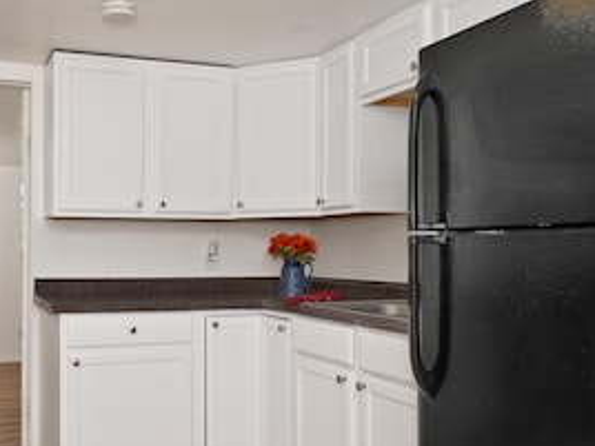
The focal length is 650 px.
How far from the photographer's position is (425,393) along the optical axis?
179cm

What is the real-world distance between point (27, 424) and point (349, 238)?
1999mm

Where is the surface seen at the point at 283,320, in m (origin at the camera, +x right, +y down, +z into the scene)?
(-0.08, 0.43, 2.85)

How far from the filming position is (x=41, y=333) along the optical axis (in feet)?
9.88

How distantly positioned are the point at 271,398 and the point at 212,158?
122 centimetres

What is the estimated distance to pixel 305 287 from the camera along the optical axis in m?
3.30

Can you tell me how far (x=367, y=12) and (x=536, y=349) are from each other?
1710 mm

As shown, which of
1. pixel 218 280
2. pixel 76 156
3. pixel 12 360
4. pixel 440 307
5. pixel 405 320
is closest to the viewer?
pixel 440 307

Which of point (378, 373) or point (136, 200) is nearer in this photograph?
point (378, 373)

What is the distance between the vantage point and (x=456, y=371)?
1.70 m

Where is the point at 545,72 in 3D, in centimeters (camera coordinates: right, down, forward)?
(49, -31, 151)

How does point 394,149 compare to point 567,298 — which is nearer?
point 567,298

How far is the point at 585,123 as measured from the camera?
1.42m

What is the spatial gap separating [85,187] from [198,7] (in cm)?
98

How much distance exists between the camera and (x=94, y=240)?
3287mm

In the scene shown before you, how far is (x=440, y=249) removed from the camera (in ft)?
5.75

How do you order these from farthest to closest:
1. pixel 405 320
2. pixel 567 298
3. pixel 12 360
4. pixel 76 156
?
pixel 12 360, pixel 76 156, pixel 405 320, pixel 567 298

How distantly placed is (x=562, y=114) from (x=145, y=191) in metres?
2.08

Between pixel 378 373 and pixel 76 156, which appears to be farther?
pixel 76 156

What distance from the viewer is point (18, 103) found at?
3.89m

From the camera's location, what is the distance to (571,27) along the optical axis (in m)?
1.46

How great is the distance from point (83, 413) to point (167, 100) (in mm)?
1557

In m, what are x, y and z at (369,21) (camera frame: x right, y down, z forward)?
(0.27, -0.83, 2.88)
